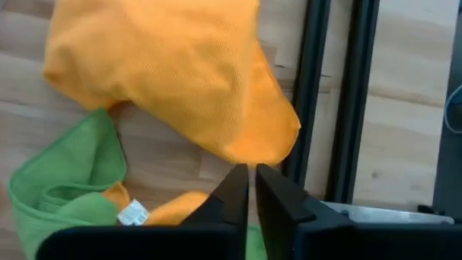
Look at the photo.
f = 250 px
Looking at this image, is the green microfiber towel at (57, 184) placed to the right or the left of the orange towel at (159, 50)?
Left.
Considering only down and up in the image, which one backs the gripper off from the green microfiber towel at (57, 184)?
Up.
